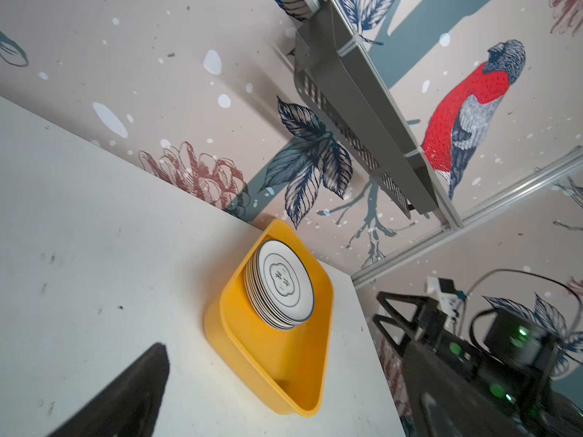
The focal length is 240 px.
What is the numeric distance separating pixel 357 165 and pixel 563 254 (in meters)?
0.587

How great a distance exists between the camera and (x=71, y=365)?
0.868 feet

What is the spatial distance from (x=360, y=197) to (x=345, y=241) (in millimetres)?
194

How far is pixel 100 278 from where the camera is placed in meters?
0.327

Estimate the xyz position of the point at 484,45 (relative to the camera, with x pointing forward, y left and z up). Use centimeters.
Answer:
(46.6, -36.3, 30.5)

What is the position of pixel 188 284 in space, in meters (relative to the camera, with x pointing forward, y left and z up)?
(0.425, 0.180, -0.107)

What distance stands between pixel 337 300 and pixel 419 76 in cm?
61.8

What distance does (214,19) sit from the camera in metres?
0.353

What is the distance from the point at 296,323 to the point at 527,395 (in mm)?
343

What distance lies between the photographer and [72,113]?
0.394 metres

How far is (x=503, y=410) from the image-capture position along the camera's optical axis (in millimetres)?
340

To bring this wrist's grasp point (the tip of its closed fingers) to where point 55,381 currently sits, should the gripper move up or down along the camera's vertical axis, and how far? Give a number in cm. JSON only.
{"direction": "down", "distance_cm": 10.9}

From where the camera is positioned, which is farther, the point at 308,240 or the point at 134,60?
the point at 308,240

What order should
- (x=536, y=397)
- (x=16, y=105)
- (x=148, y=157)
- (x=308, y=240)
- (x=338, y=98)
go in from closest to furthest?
(x=338, y=98) < (x=536, y=397) < (x=16, y=105) < (x=148, y=157) < (x=308, y=240)

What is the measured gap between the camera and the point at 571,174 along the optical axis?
0.715 metres

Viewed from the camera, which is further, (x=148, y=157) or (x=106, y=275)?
(x=148, y=157)

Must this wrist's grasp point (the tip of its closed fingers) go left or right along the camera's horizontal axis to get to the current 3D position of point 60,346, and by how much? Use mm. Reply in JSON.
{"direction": "left", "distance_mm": 251}

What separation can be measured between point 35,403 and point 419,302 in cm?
48.1

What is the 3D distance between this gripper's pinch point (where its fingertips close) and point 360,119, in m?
0.303

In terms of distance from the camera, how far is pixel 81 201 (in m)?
0.357

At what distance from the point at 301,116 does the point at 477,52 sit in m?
0.351

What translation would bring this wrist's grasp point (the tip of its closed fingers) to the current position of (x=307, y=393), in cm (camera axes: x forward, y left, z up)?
(34.5, -3.1, -23.9)

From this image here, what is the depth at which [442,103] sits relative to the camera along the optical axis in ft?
1.771

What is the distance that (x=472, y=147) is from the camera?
2.115ft

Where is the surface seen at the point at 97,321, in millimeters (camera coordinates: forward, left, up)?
(301, 242, -120)

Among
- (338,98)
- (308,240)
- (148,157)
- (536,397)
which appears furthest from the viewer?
(308,240)
